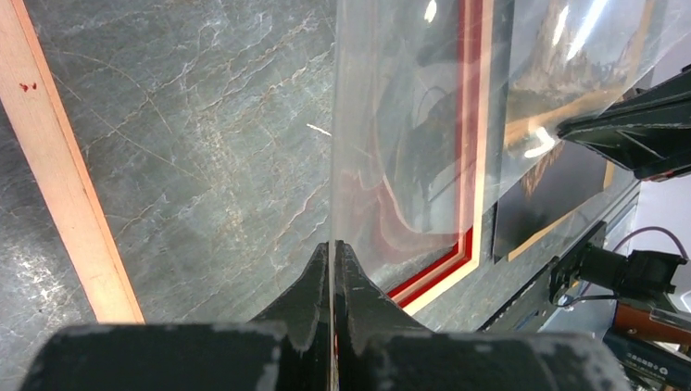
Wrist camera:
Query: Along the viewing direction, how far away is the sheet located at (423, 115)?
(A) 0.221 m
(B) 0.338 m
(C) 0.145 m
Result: B
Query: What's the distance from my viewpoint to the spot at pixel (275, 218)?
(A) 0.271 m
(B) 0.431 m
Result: A
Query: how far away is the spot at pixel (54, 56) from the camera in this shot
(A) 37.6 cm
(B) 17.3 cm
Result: B
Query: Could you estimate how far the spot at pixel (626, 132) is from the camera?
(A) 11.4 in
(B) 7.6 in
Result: A
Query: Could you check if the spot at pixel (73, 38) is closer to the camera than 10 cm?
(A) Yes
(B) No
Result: B
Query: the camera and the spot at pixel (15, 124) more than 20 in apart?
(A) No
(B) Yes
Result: A
